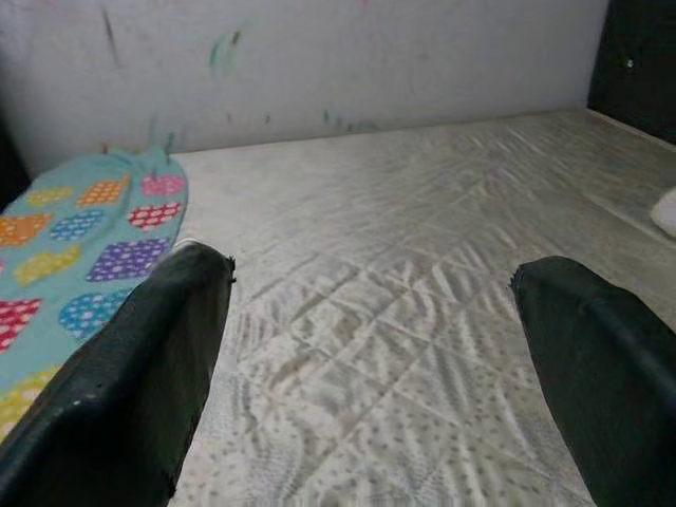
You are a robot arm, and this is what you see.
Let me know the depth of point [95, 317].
0.700 meters.
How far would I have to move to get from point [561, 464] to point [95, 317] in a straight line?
0.689 meters.
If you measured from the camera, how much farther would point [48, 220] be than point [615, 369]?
0.927 meters.
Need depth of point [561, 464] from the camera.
0.437 meters.
